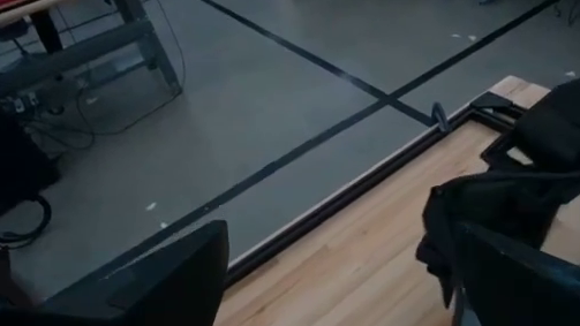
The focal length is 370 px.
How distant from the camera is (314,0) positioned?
12.039 ft

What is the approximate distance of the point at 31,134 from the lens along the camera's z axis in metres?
2.69

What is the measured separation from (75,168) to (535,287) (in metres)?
2.68

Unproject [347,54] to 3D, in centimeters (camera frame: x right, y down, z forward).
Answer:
(43.5, -80.9, 279.7)

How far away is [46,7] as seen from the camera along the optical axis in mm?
2060

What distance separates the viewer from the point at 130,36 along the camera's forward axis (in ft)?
8.04

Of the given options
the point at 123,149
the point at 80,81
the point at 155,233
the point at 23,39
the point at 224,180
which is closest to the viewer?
the point at 155,233

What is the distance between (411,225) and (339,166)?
134.8 cm

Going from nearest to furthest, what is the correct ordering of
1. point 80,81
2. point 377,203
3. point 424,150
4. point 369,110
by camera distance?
point 377,203
point 424,150
point 369,110
point 80,81

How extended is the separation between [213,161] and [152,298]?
2146 mm

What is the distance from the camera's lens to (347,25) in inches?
124.03

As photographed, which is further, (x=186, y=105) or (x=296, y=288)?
(x=186, y=105)

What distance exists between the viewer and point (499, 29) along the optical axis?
8.689ft

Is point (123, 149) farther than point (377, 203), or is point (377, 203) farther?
point (123, 149)

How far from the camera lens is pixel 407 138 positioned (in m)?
2.00

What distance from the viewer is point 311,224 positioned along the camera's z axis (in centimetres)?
64.2

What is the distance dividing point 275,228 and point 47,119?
6.911ft

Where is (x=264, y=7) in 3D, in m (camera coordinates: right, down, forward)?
(-0.243, -1.534, 3.754)

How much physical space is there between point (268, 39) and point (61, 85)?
160.5 centimetres

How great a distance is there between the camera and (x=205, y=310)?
0.09m

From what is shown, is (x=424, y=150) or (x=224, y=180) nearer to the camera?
(x=424, y=150)

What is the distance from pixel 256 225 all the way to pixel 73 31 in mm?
2766

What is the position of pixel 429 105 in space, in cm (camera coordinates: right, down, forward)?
(83.1, -34.3, 218.0)
